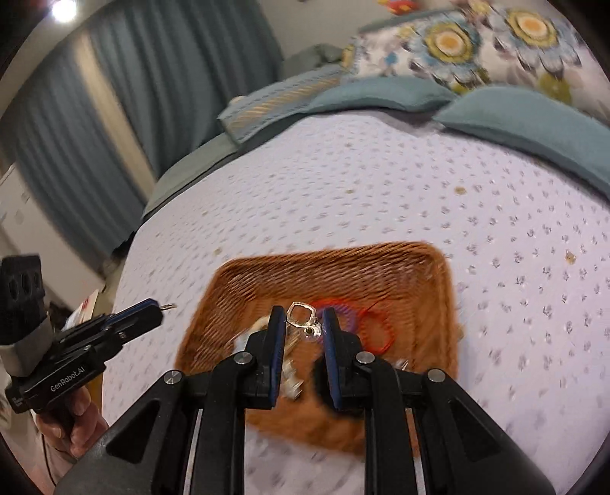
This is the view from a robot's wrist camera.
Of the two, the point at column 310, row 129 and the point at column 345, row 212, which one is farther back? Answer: the point at column 310, row 129
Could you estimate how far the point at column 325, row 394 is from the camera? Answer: approximately 18.0 centimetres
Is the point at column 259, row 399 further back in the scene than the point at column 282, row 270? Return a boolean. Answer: false
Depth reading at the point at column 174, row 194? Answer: approximately 112.8 centimetres
